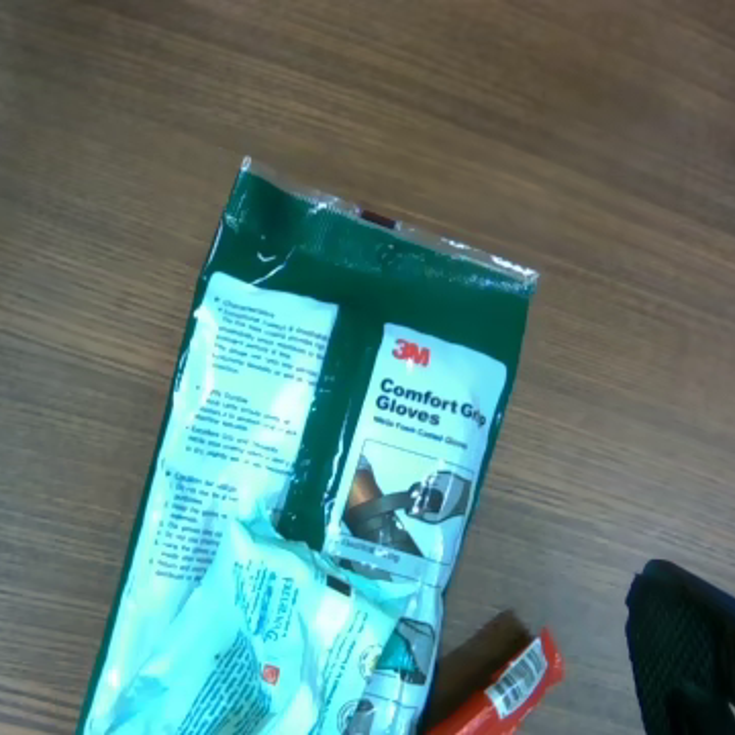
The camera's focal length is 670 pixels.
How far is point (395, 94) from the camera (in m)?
0.282
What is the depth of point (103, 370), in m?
0.252
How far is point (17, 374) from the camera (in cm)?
24.6
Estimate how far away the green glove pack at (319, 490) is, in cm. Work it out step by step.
Actual size ≈ 12.4 cm
Edge pixels: (157, 446), (467, 530)
Size in pixels = sqrt((467 - 157)^2 + (530 - 446)^2) = 321 px
Depth = focal length * actual size / size in pixels = 670 * 12.4 / 321 = 25.9 cm
